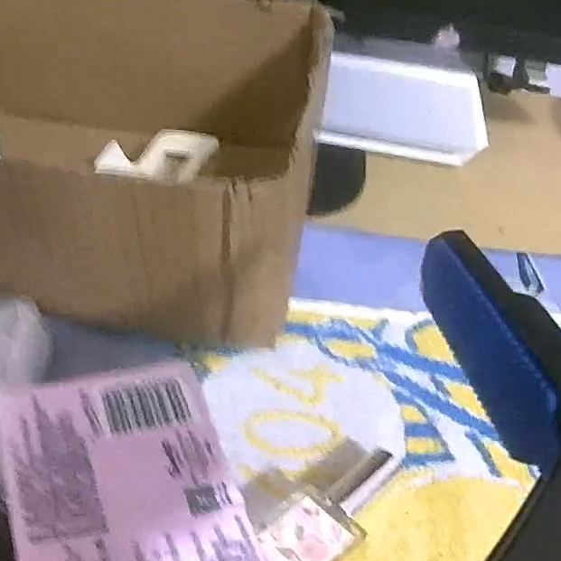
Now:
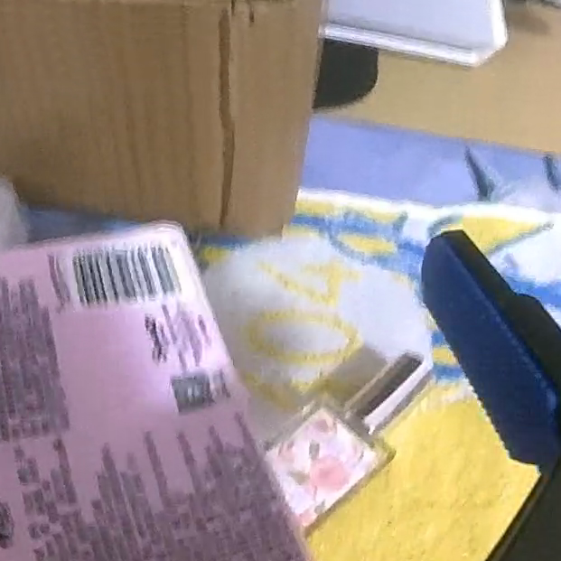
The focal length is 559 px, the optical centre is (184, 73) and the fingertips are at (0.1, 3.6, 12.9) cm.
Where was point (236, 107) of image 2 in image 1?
[236, 256]
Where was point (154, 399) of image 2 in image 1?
[172, 506]
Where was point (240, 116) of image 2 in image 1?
[240, 262]
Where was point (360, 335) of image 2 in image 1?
[342, 430]
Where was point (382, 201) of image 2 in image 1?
[365, 309]
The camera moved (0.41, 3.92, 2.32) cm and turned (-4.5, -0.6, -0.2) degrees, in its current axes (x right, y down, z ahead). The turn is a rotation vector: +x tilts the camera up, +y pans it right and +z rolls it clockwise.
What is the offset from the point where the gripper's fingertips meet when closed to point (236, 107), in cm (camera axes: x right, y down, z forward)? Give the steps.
In image 1: (236, 256)
Lens distortion: too large to triangulate
Depth by eye ≈ 16.3 cm
Right of the camera = (x − centre x) × depth ÷ focal length = (236 − 184) × 16.3 ÷ 559 = 1.5 cm
Down from the camera = (y − centre y) × depth ÷ focal length = (107 − 73) × 16.3 ÷ 559 = 1.0 cm
Offset = (right, down, depth) − fingertips = (1.5, 1.0, 16.3) − (0.1, 3.6, 12.9) = (1.4, -2.6, 3.4) cm
Is that point where the fingertips would close? no
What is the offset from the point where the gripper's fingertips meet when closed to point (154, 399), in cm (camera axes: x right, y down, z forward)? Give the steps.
In image 1: (172, 506)
Lens distortion: too large to triangulate
Depth by eye ≈ 10.5 cm
Right of the camera ≈ -0.6 cm
Down from the camera ≈ 7.0 cm
Offset = (right, down, depth) − fingertips = (-0.6, 7.0, 10.5) − (0.1, 3.6, 12.9) = (-0.7, 3.4, -2.4) cm
Is that point where the fingertips would close? no
